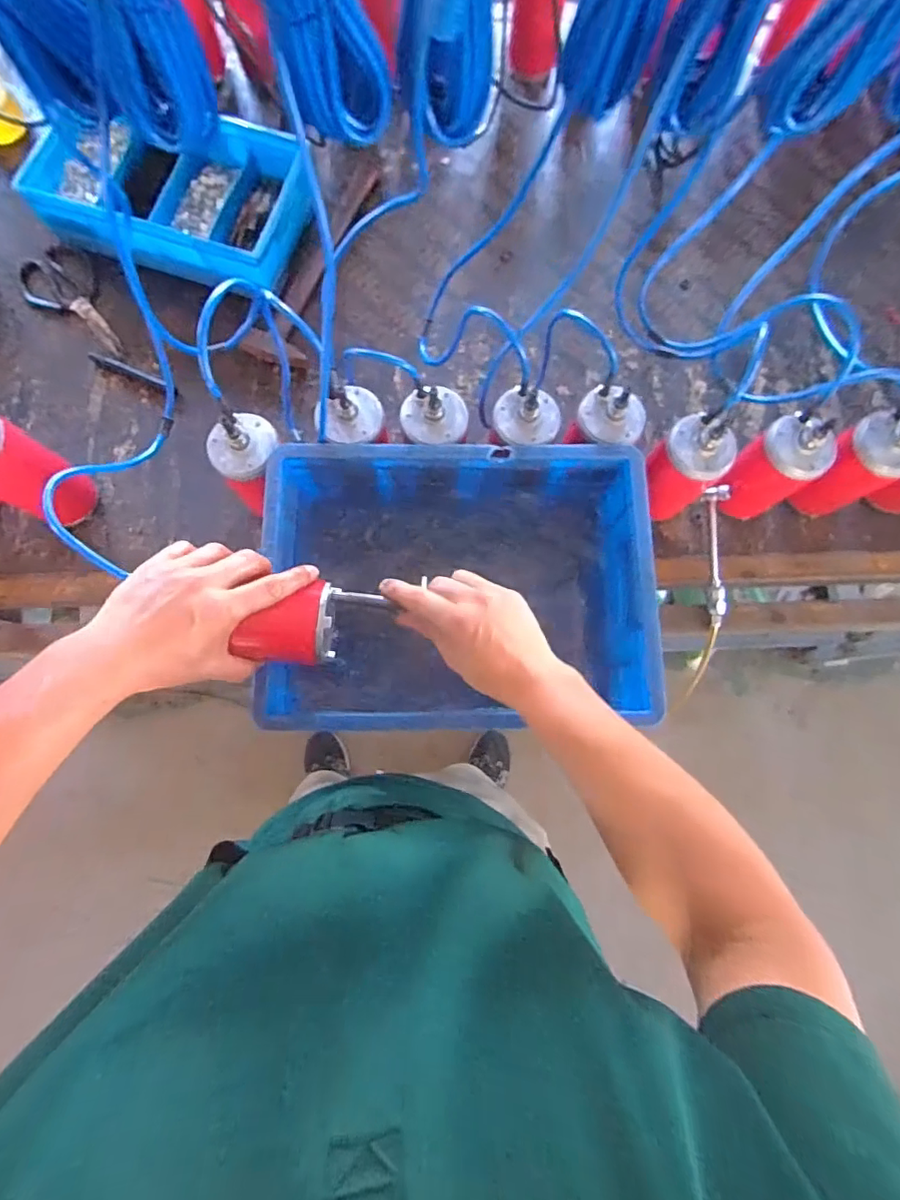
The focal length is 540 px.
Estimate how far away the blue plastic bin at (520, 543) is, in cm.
58.1
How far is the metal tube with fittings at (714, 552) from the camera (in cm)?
68.4
